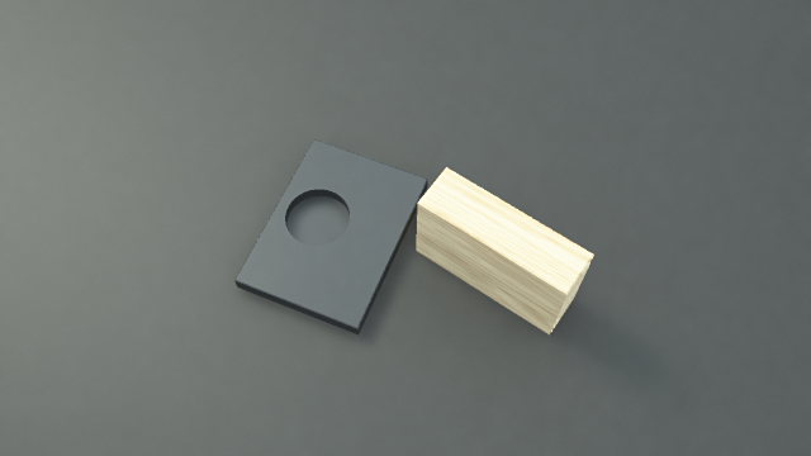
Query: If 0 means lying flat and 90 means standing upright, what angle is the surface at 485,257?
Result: Roughly 90°
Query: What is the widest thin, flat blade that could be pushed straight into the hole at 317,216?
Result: Roughly 0.032 metres
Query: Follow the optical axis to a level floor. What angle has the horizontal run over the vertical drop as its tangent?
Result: Roughly 28°
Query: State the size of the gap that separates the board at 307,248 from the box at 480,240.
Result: Roughly 0.008 metres
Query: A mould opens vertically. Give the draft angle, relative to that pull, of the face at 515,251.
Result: Roughly 89°
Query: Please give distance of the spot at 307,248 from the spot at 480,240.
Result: Roughly 0.092 metres
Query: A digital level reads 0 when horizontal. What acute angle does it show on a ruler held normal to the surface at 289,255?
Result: Roughly 90°
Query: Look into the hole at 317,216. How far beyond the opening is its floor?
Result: Roughly 0.007 metres
